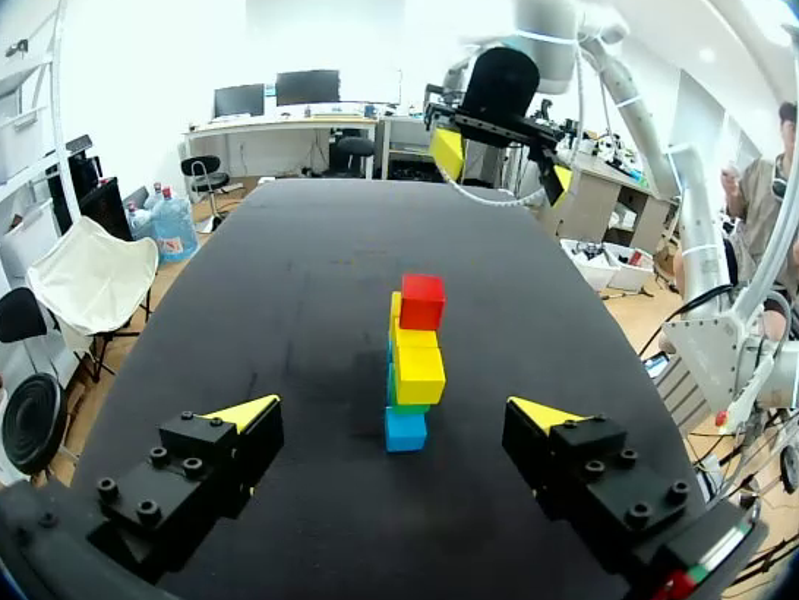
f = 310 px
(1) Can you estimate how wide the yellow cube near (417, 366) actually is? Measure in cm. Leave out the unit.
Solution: 3.3
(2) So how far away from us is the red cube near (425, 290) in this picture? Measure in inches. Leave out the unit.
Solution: 9.0
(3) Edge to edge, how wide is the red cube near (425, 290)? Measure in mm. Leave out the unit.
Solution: 30
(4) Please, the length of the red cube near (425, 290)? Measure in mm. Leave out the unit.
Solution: 41
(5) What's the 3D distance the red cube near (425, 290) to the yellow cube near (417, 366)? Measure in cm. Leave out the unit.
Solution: 5.7
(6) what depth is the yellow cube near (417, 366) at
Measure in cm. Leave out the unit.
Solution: 20.6
